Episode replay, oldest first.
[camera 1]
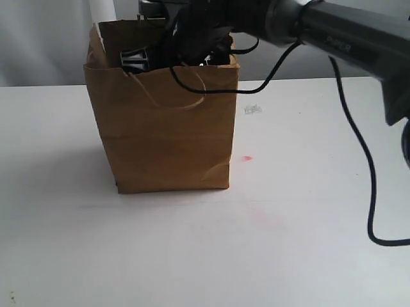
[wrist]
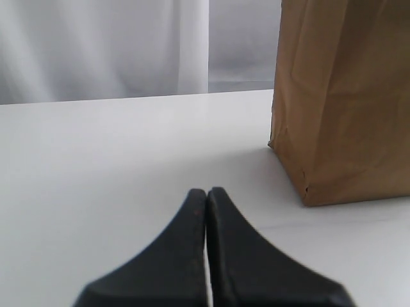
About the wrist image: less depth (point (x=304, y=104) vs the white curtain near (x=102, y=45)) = point (x=304, y=104)
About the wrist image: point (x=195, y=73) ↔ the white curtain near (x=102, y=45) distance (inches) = 7.8
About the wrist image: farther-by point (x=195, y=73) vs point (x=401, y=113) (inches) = 15.0
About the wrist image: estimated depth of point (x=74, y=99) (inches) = 27.8
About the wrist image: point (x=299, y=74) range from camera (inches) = 13.3
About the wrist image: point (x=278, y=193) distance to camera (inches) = 15.4
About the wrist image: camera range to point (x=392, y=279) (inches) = 11.4
